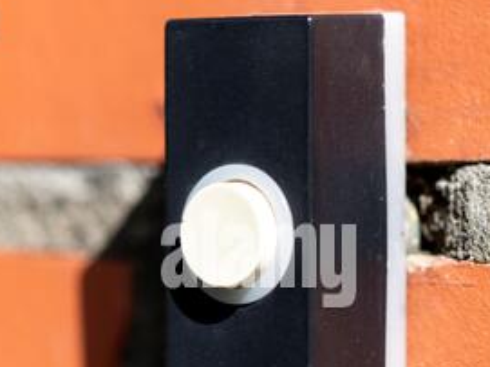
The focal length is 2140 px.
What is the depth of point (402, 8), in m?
0.336
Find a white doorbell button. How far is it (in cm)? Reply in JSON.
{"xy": [237, 234], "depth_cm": 31.0}
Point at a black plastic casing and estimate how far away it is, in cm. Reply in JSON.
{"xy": [322, 178], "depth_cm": 31.4}
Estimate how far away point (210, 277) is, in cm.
31.2
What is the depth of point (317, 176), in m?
0.312
